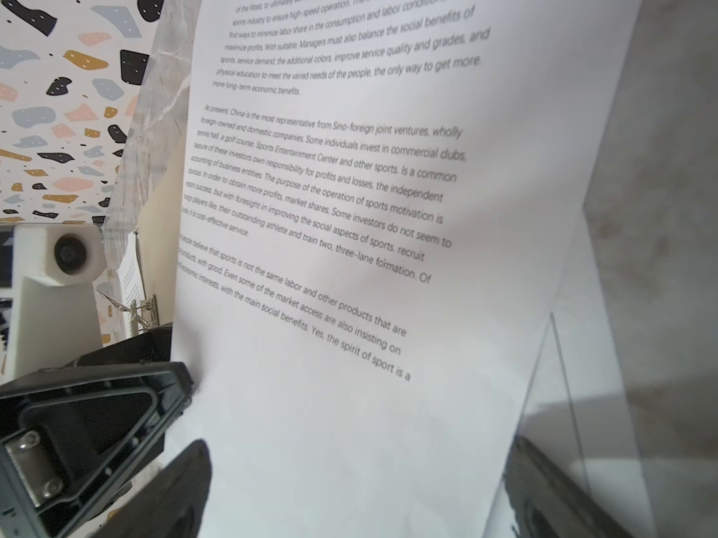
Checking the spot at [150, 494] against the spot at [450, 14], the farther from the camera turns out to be the spot at [450, 14].
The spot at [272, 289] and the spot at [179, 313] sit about 0.091 m from each other.
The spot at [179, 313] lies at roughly 0.211 m from the camera.
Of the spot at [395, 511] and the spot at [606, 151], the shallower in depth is the spot at [606, 151].
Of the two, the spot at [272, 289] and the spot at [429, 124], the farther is the spot at [272, 289].
